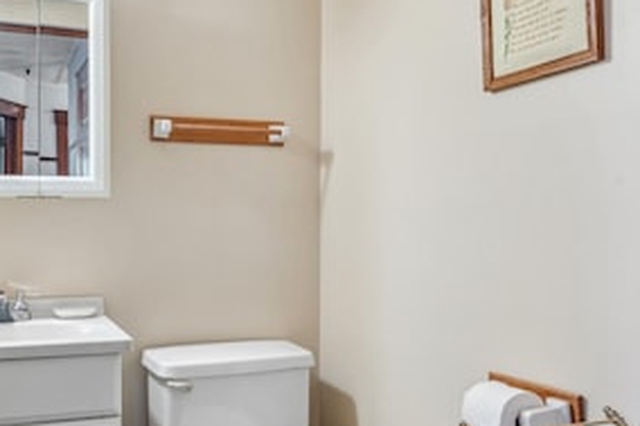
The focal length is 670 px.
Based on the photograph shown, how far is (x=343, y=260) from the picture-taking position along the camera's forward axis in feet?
7.65

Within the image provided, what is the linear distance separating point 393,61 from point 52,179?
110 centimetres

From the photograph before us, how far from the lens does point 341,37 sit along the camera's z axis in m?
2.37

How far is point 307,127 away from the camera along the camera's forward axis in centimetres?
246

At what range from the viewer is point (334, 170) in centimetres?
239

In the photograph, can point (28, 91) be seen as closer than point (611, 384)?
No

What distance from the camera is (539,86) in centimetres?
162

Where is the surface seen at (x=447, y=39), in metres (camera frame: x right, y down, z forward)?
(0.32, -0.46, 1.88)

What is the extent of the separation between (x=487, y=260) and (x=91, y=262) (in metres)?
1.19

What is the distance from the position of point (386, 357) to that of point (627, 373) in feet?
2.57

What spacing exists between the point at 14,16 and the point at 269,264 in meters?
1.18

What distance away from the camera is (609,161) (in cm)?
147

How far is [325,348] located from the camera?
2.43m

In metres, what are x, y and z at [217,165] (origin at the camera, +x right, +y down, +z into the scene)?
(-0.36, -0.16, 2.30)

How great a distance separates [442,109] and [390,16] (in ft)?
1.29

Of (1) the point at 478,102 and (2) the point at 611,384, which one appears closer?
(2) the point at 611,384

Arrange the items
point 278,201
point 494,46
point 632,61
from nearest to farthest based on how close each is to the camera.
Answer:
point 632,61 < point 494,46 < point 278,201

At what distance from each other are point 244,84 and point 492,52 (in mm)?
920

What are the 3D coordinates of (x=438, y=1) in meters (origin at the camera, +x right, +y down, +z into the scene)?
(0.30, -0.57, 1.91)

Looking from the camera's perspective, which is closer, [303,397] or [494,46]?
[494,46]

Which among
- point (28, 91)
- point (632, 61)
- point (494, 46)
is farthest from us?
point (28, 91)

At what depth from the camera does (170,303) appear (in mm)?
2215

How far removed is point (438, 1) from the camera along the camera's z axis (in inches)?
75.3
